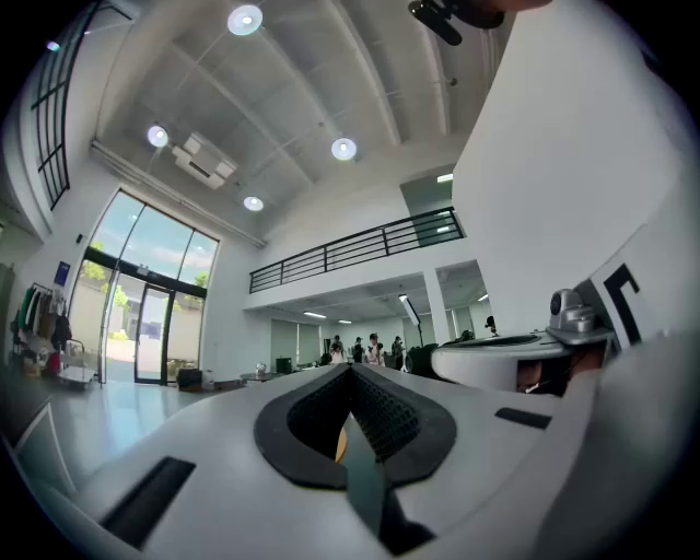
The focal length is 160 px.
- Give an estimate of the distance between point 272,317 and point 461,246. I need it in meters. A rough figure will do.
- 5.53 meters
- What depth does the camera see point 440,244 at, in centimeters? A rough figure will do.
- 251 centimeters
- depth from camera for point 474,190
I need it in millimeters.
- 1637 millimeters
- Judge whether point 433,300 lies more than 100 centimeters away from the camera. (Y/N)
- Y
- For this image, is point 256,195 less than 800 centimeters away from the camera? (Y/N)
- Y
